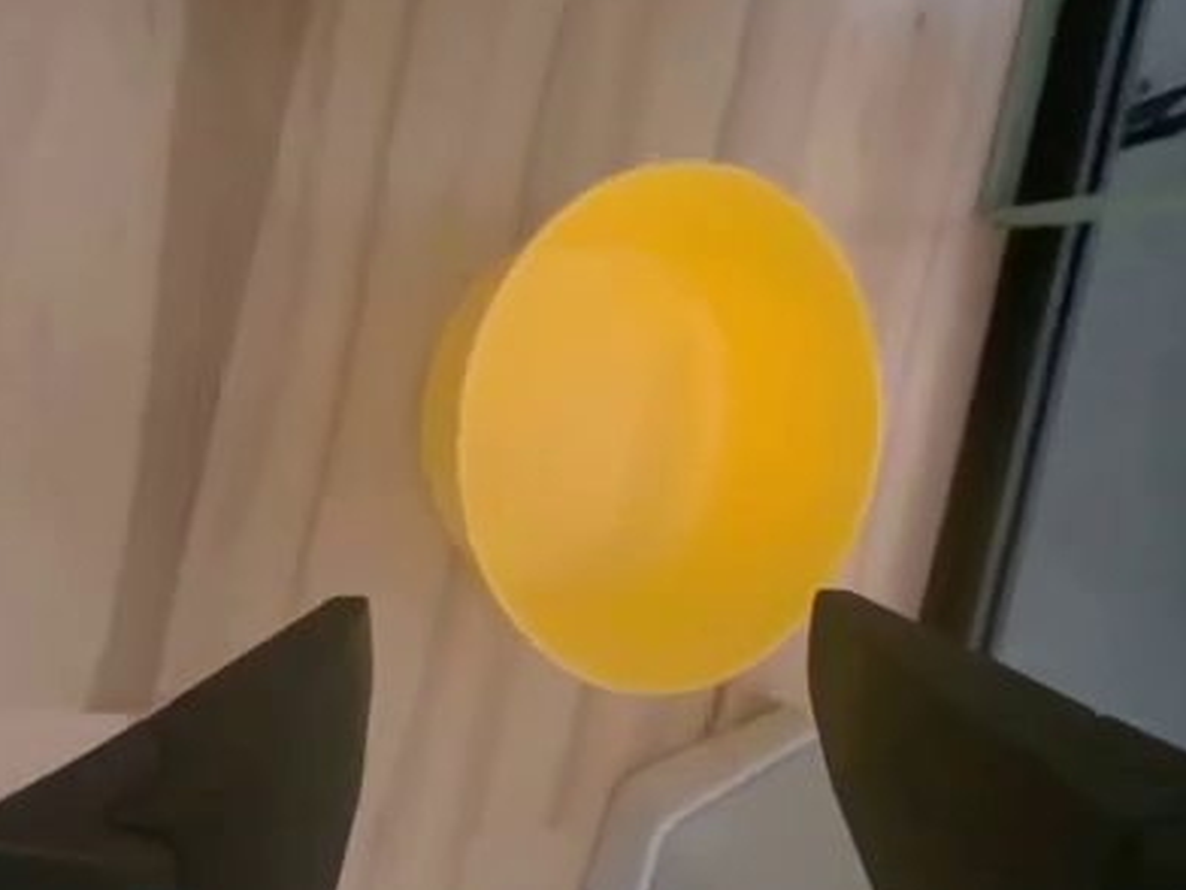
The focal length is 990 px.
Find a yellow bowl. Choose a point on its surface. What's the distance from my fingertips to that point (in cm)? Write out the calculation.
Where the fingertips would meet: pixel (601, 633), depth ≈ 10.9 cm
Yellow bowl: pixel (651, 379), depth ≈ 26.5 cm
Forward = object depth - fingertip depth = 26.5 - 10.9 = 15.6 cm
Right of the fingertips ≈ 2.9 cm
Down from the fingertips ≈ -4.2 cm
Distance = sqrt(forward^2 + right^2 + down^2) = sqrt(15.6^2 + 2.9^2 + (-4.2)^2) = 16.4 cm
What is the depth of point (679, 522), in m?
0.274
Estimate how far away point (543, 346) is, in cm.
24.7
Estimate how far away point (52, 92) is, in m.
0.190
